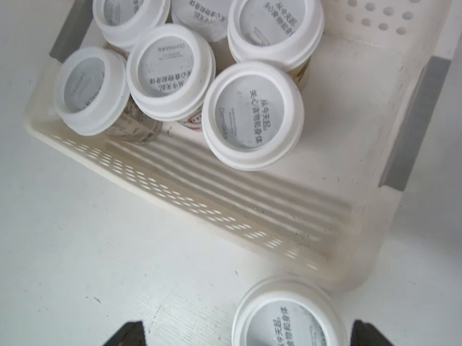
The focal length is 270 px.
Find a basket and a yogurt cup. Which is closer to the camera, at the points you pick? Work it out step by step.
Basket: pixel (310, 211), depth ≈ 24.3 cm
Yogurt cup: pixel (96, 109), depth ≈ 21.5 cm
Compare the depths: 21.5 < 24.3
Closer to the camera: yogurt cup
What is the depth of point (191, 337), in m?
0.253
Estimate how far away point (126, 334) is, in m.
0.084
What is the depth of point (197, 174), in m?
0.276
